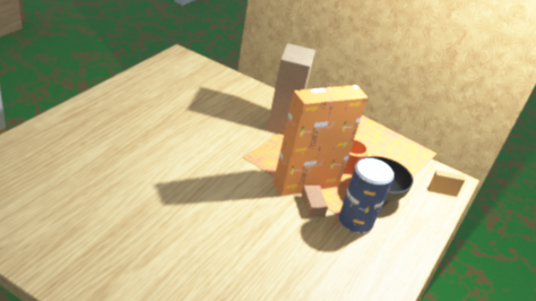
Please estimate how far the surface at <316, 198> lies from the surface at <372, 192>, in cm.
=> Roughly 12.0 centimetres
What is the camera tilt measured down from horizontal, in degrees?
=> Roughly 35°
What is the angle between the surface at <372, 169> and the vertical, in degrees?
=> Roughly 90°
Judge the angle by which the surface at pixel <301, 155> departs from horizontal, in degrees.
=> Roughly 90°
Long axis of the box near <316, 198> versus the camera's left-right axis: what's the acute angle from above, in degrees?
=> Roughly 79°
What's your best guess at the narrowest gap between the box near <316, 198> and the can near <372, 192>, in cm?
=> Roughly 2.3 centimetres
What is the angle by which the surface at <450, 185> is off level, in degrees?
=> Roughly 90°
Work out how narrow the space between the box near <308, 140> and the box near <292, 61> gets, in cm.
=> Roughly 12.8 centimetres
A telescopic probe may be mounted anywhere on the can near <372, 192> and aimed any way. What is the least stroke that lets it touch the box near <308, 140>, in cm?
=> Roughly 6.3 centimetres
